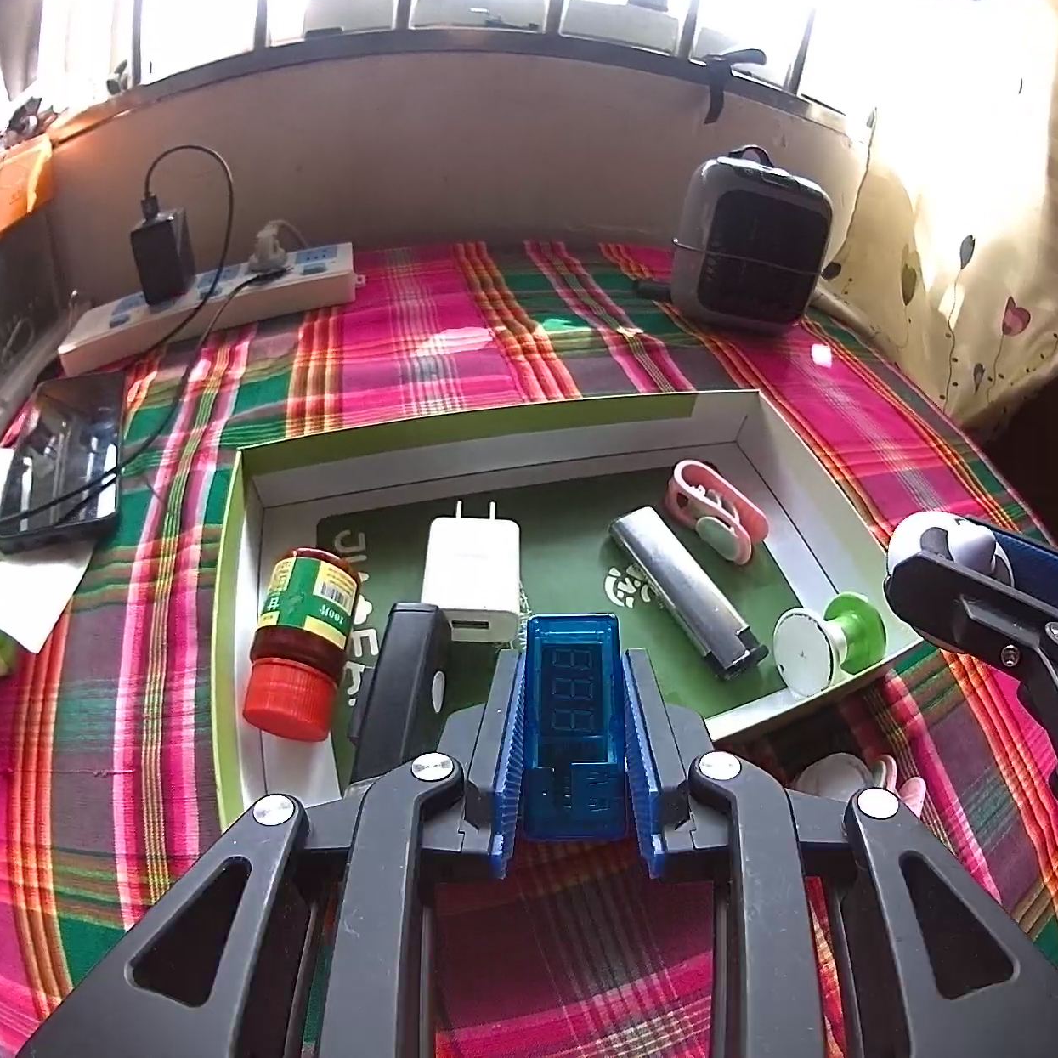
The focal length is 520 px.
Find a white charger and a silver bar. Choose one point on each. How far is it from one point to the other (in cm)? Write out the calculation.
White charger: pixel (472, 579), depth ~ 16.8 cm
Silver bar: pixel (685, 587), depth ~ 18.9 cm
Difference across the image ~ 7.5 cm
Depth difference = 18.9 - 16.8 = 2.1 cm
Distance = sqrt(difference across the image**2 + depth difference**2) = sqrt(7.5**2 + 2.1**2) = 7.8 cm
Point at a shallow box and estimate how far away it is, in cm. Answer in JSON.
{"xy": [502, 434], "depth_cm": 21.4}
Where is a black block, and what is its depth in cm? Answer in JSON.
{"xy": [404, 676], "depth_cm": 13.7}
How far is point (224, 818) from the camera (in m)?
0.09
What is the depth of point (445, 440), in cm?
20.6
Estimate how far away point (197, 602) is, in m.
0.16
